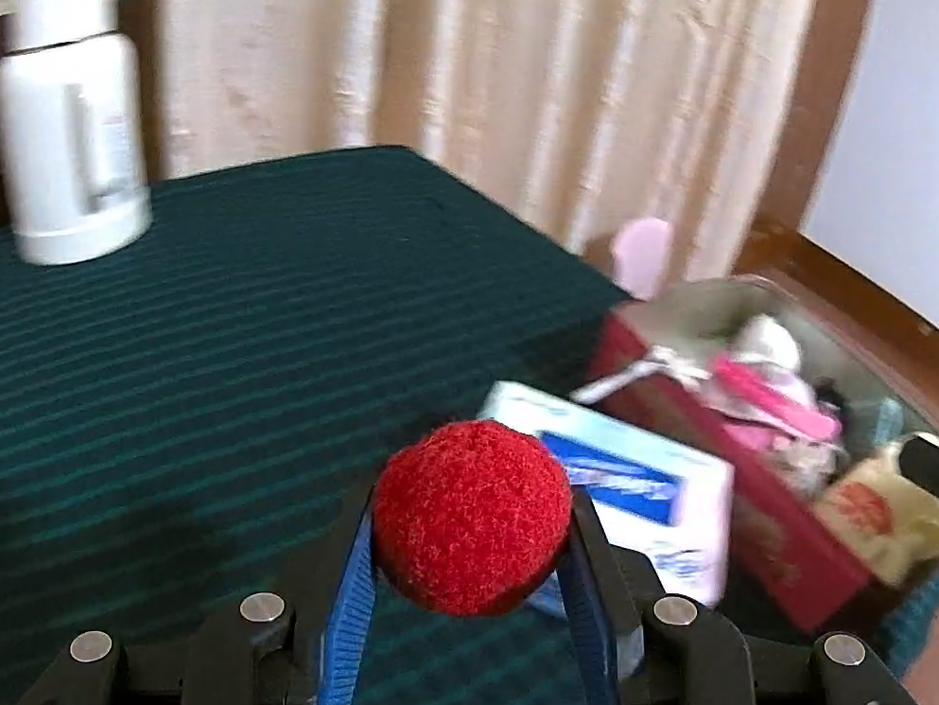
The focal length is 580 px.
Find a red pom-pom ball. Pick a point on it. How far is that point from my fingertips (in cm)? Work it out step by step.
Where the fingertips would meet: pixel (463, 498), depth ≈ 13.1 cm
Red pom-pom ball: pixel (471, 519), depth ≈ 9.6 cm
Ahead = object depth − fingertip depth = 9.6 − 13.1 = -3.5 cm
Right of the fingertips ≈ 0.1 cm
Down from the fingertips ≈ -0.5 cm
Distance = √(ahead² + right² + down²) = √((-3.5)² + 0.1² + (-0.5)²) = 3.5 cm
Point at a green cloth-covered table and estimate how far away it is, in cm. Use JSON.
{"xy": [84, 386], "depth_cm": 30.7}
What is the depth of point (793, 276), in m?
2.315
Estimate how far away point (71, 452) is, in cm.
26.7
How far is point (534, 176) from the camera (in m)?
0.950
